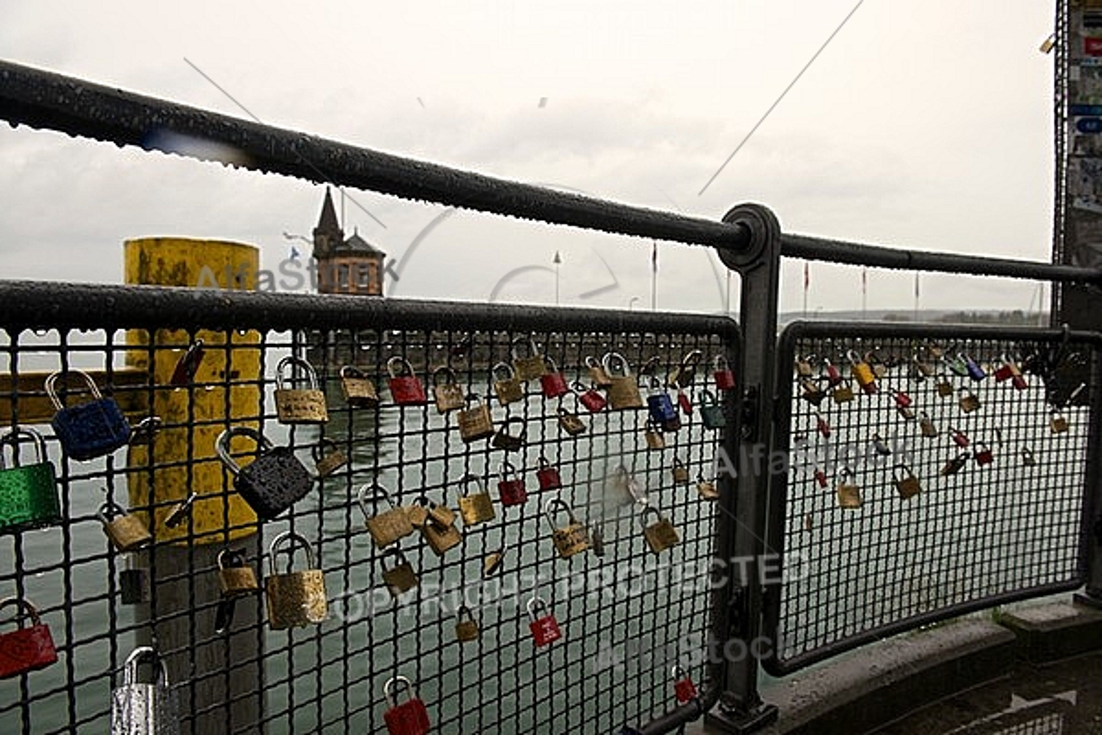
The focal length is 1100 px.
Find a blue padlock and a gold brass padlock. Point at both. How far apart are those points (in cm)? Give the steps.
Blue padlock: pixel (87, 421), depth ≈ 72.8 cm
Gold brass padlock: pixel (294, 588), depth ≈ 83.8 cm
Difference in the image plane ≈ 17.3 cm
Depth difference = 83.8 - 72.8 = 11.0 cm
Distance = sqrt(difference in the image plane^2 + depth difference^2) = sqrt(17.3^2 + 11.0^2) = 20.5 cm
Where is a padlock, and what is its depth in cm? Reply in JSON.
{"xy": [265, 474], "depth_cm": 80.3}
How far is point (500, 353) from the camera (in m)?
1.068
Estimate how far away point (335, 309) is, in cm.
89.6
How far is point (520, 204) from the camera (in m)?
1.020
